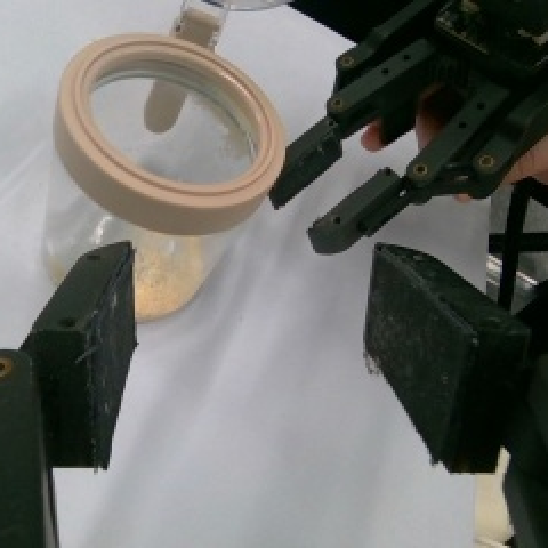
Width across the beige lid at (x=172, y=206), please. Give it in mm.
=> Probably around 76 millimeters.
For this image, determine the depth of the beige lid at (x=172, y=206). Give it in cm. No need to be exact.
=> It's roughly 15 centimeters from the lens.
